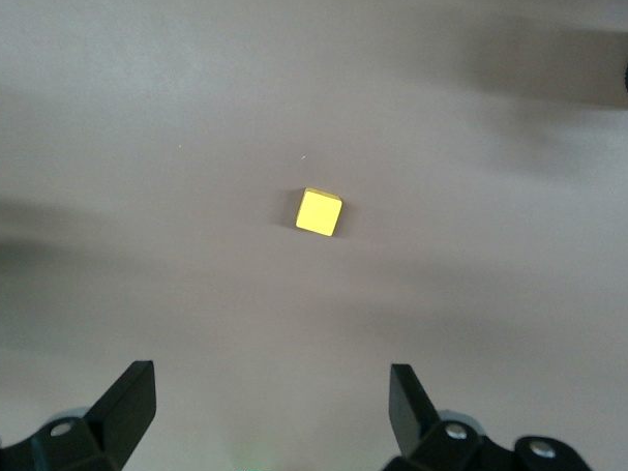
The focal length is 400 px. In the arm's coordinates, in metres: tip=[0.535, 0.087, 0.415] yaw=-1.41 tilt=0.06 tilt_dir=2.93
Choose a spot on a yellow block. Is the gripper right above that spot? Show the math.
Yellow block: at (320, 212)
Spot straight below the gripper: (298, 224)
Error right in the picture ~ 0.029 m
Error up in the picture ~ 0.016 m
Picture right, in the arm's axes = (cos(yaw), sin(yaw)) = (cos(-1.41), sin(-1.41)) = (0.160, -0.987)
Picture up, in the arm's axes = (-sin(yaw), cos(yaw)) = (0.987, 0.160)
Move = error right * picture right + error up * picture up = 0.029 * (0.160, -0.987) + 0.016 * (0.987, 0.160) = (0.020, -0.026) m
Goal = tip + move = (0.535, 0.087) + (0.020, -0.026) = (0.555, 0.061) m
Distance to move = sqrt(0.020**2 + (-0.026)**2) = 0.033 m
Lined up (within 0.02 m)? 0.033 >= 0.02, so no
